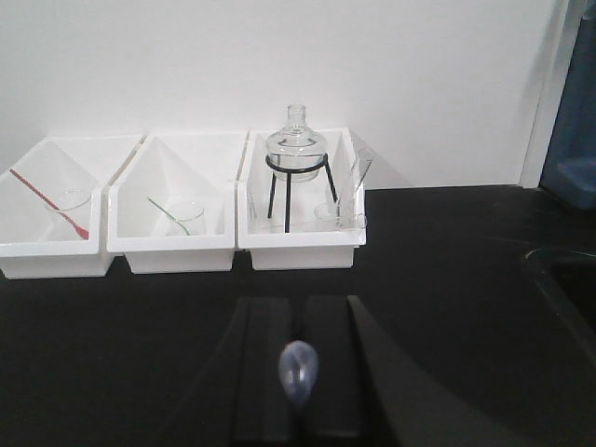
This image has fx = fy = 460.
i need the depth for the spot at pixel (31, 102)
68.1 cm.
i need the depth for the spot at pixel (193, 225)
61.1 cm.
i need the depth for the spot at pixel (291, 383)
8.4 cm.
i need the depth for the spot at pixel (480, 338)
48.3 cm.
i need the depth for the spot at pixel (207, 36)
63.8 cm.
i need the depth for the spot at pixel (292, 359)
8.9 cm.
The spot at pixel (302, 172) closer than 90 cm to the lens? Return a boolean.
True
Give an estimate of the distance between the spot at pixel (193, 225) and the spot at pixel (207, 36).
26.2 cm.
